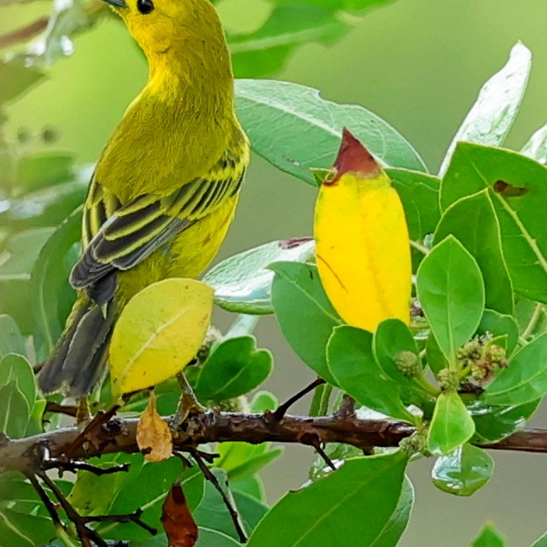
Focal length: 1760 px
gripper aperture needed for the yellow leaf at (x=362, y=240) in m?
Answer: 0.019 m
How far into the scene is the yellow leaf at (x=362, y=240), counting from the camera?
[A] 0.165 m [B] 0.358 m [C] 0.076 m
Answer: [B]
